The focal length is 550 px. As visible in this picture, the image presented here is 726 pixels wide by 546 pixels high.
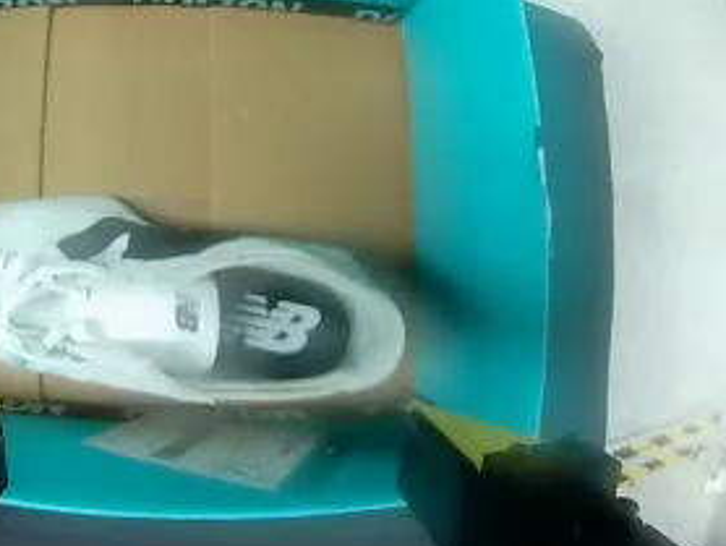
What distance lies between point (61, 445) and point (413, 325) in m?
0.234

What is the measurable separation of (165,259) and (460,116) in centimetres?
18.3

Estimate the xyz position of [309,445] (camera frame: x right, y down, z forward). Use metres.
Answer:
(-0.025, 0.093, 0.289)

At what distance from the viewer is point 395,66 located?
373mm

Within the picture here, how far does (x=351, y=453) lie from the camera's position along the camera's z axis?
0.932 ft

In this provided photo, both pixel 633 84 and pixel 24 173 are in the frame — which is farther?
pixel 633 84

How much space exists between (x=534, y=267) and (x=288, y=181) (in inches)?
6.90

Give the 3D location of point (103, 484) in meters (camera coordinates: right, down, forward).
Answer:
(-0.109, 0.098, 0.213)

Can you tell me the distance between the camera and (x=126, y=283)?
245 mm

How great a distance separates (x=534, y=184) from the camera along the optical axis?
24.7 cm

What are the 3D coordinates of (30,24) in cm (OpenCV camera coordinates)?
(-21.8, -16.8, 29.5)

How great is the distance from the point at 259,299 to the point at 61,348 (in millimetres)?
108

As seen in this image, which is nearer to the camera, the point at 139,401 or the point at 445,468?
the point at 445,468

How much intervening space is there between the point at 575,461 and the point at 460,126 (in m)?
0.253

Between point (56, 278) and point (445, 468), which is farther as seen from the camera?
point (56, 278)

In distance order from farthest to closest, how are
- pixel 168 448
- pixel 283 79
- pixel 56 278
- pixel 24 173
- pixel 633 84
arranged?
1. pixel 633 84
2. pixel 283 79
3. pixel 24 173
4. pixel 168 448
5. pixel 56 278

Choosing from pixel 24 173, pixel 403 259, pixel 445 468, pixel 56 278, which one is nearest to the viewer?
pixel 445 468

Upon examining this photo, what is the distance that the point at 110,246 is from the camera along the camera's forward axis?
260 mm

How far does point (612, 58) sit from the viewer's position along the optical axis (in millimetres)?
454

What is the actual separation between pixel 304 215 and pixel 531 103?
172 millimetres

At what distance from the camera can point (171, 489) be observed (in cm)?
22.0

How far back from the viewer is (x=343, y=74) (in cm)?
36.2

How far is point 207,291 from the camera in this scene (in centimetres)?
26.6
